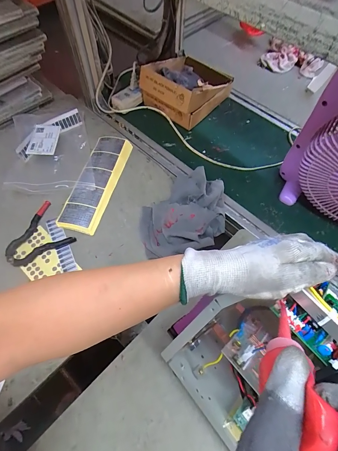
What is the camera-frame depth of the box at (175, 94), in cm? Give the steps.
Edges: (141, 66), (220, 103)
Physical size across the line of sight ≈ 25.4 cm
Apparent size = √((220 - 141)² + (103 - 66)²) = 87 px
Focal length ≈ 260 px
Distance = focal length · physical size / apparent size = 260 · 25.4 / 87 = 75.9 cm
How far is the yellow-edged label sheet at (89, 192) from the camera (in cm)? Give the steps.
Edges: (121, 137), (74, 231)
Physical size across the line of sight ≈ 25.7 cm
Apparent size = √((121 - 74)² + (231 - 137)²) = 105 px
Distance = focal length · physical size / apparent size = 260 · 25.7 / 105 = 63.6 cm
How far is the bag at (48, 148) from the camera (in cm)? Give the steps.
Edges: (50, 119), (50, 191)
Physical size across the line of sight ≈ 18.3 cm
Apparent size = 191 - 119 = 72 px
Distance = focal length · physical size / apparent size = 260 · 18.3 / 72 = 66.1 cm
